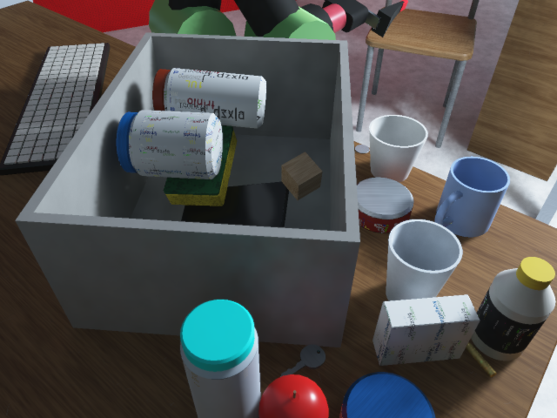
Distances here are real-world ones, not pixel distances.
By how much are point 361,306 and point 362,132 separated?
1.814 m

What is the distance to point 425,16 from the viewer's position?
2.141 meters

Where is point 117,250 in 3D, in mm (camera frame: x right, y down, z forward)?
(-147, 38, 424)

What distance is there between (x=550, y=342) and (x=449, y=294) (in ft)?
0.375

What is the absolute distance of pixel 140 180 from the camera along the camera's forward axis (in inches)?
26.75

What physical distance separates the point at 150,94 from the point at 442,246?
1.539 feet

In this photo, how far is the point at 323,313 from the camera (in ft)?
1.529

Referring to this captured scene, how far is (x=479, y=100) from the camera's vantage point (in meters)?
2.495

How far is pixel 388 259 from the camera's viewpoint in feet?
1.685

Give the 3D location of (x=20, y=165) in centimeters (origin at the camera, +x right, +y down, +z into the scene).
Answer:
(-39.5, -6.6, 71.4)

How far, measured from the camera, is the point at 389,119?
0.712 m

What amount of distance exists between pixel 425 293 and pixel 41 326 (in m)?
0.429

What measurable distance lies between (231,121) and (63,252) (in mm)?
281

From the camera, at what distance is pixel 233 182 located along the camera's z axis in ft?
2.313

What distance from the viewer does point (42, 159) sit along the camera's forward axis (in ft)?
2.378

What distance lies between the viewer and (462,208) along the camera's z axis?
1.976 feet

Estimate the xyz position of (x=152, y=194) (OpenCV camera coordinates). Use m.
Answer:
(-0.185, -0.021, 0.684)

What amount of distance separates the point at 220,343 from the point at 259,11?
549 millimetres
